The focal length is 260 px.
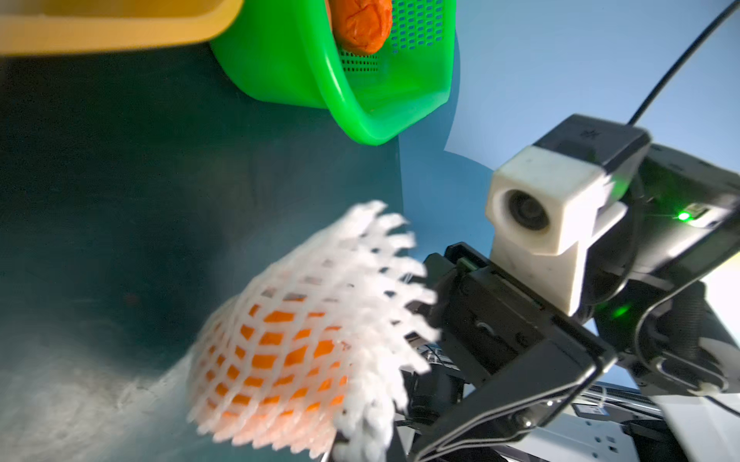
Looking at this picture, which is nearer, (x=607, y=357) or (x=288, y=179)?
(x=607, y=357)

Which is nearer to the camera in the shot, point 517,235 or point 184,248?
point 517,235

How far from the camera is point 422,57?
1.127 ft

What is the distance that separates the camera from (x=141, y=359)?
0.134 metres

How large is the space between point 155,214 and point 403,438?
15.43 inches

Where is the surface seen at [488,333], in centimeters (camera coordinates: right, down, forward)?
(7.3, 5.0, 15.5)

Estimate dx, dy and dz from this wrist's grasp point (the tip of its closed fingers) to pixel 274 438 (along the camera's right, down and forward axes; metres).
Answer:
(-0.035, 0.019, 0.004)

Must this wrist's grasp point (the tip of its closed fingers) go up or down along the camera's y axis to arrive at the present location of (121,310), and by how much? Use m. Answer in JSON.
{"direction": "up", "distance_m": 0.021}

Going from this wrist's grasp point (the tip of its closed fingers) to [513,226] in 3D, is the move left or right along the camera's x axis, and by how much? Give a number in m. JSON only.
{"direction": "right", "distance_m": 0.063}

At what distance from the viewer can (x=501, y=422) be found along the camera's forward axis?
4.91 inches

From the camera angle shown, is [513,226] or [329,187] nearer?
[513,226]

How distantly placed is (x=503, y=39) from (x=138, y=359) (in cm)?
53.4

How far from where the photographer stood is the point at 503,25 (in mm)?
379

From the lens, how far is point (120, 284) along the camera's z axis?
0.406 ft

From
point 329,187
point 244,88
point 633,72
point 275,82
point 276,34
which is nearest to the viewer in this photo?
point 276,34

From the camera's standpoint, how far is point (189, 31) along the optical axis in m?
0.083

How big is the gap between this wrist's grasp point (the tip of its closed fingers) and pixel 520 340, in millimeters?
92

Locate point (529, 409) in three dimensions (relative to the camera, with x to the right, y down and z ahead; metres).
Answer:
(0.077, 0.072, 0.122)

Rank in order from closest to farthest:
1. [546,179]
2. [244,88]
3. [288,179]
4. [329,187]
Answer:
[546,179]
[244,88]
[288,179]
[329,187]

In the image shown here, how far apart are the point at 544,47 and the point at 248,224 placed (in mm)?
465

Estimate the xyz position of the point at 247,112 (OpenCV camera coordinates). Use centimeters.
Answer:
(-8.2, -8.6, 17.9)

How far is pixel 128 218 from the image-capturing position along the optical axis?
0.124m

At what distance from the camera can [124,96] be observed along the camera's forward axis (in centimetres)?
11.9

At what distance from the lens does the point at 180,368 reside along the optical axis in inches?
6.01

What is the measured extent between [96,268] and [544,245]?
19.0 centimetres

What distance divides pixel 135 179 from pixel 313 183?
143 mm

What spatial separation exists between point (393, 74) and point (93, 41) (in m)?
0.355
